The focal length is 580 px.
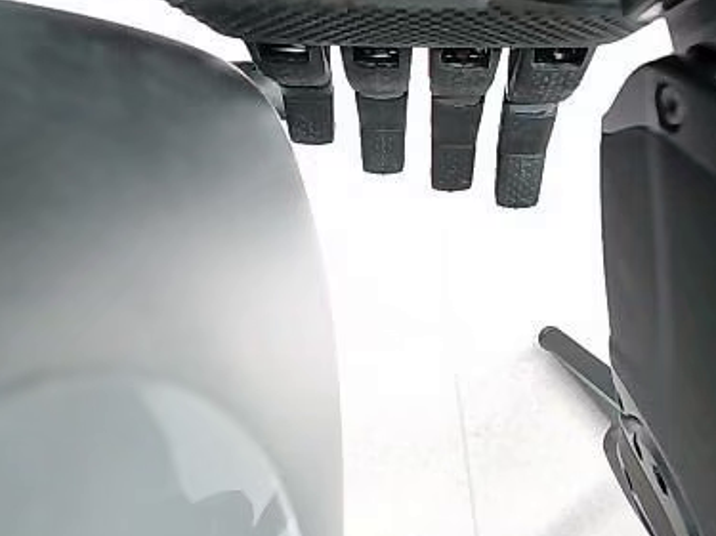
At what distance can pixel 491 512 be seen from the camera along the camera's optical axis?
0.789 meters

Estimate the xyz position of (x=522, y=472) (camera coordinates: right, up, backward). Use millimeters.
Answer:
(222, -271, -784)

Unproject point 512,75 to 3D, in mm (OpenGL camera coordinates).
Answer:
(33, 41, -119)

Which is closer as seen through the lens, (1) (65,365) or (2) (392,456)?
(1) (65,365)

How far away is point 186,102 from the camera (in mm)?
107

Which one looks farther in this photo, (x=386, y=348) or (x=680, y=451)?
(x=386, y=348)

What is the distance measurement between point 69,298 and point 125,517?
0.033 meters

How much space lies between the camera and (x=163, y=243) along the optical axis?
100 millimetres

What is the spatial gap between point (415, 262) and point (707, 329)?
61.1 centimetres

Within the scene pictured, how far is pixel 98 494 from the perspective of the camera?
8.8 centimetres

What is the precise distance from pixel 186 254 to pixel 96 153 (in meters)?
0.021

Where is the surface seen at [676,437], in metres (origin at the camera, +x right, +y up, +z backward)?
(0.043, -0.023, -0.077)

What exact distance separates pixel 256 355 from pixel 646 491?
0.070 meters

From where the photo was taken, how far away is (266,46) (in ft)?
0.328

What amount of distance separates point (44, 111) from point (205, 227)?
0.030 meters

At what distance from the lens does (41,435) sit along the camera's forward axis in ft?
0.273

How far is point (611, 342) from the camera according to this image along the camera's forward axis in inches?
3.66

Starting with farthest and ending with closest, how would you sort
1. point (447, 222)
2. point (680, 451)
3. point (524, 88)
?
1. point (447, 222)
2. point (524, 88)
3. point (680, 451)

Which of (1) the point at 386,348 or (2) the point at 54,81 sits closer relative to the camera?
(2) the point at 54,81

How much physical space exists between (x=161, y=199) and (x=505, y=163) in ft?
0.300

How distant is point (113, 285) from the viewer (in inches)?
3.66

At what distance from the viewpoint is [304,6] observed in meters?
0.068

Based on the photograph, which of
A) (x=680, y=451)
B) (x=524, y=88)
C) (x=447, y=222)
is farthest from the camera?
(x=447, y=222)
